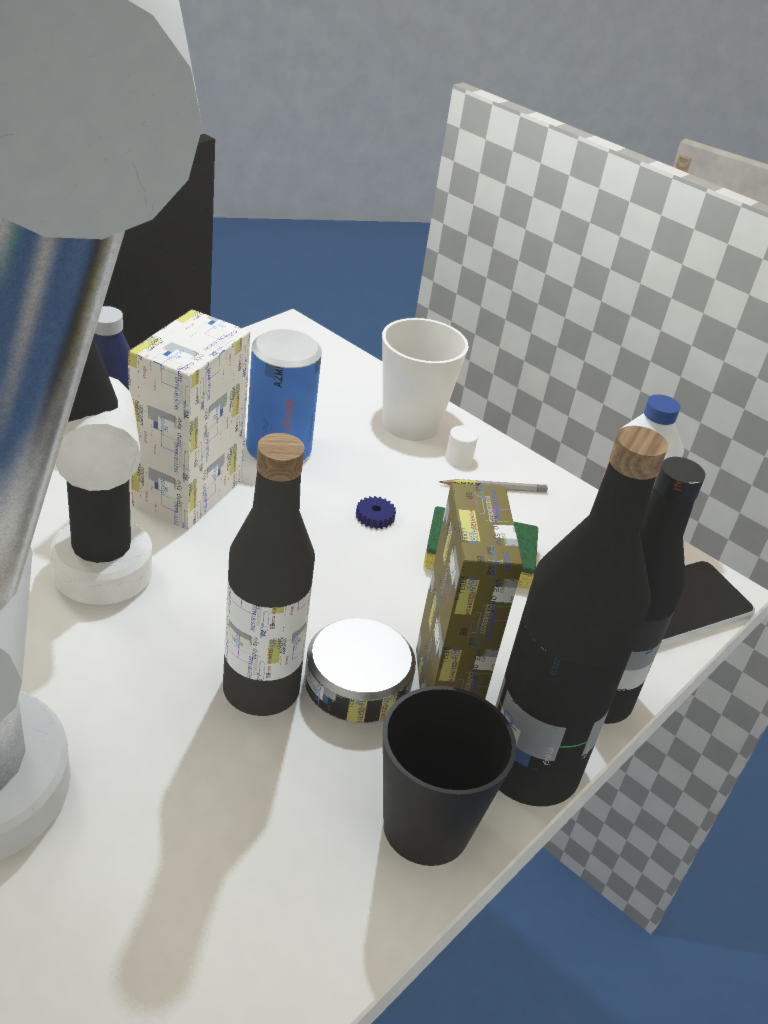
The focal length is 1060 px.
Quick one: the cylinder at [461, 446] nearer the lens than the can at [358, 669]? (yes/no)
no
Give the depth of the gear at [375, 512] relative to the camera. Measure in millimetres. A rough figure will do. Just the number.
996
In three-dimensional space, how far apart are the can at [358, 669] and the gear at [375, 512], in millimetres? A rough figure will do. Just the number.
224
Determine the additional camera distance of the spot at pixel [206, 494] over the box at [469, 590]. Measure in millimetres. A rough figure will do. Just the number.
243
How much deeper does the spot at pixel [720, 227] sit in the image than the spot at pixel [512, 633], in millimetres? A rough figure will do. Just the number.
258
how far away is the spot at pixel [515, 826] from the camera in this shot
Measure in millimetres. A rough figure will do. Just the number.
756
